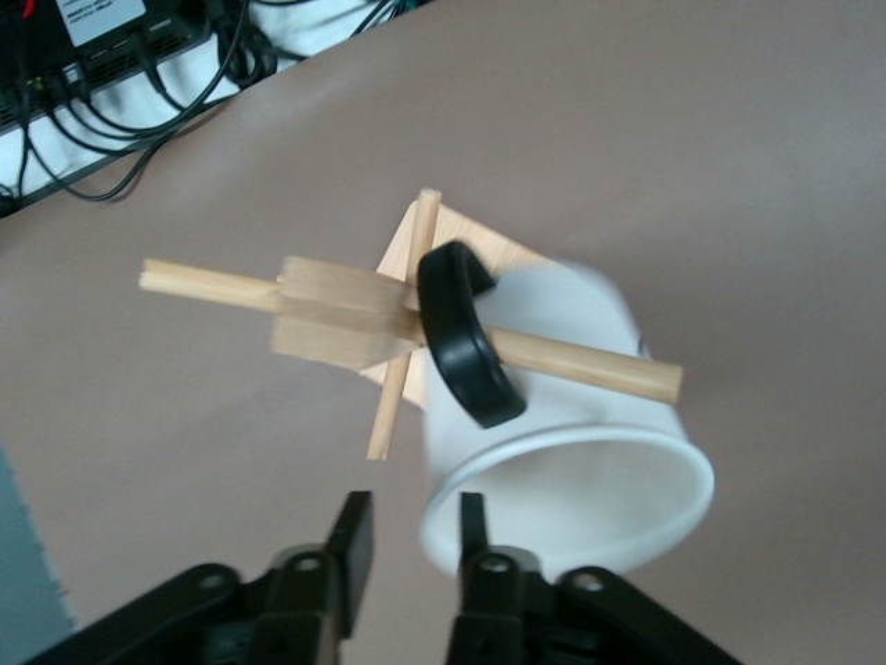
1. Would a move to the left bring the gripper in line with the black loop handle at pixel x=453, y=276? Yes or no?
No.
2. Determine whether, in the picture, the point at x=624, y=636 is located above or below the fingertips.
Below.
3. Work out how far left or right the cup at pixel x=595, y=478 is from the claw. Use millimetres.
Right 68mm.
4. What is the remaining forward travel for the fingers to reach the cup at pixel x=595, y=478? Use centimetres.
Around 4.6cm.
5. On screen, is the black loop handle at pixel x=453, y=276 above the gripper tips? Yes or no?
Yes.
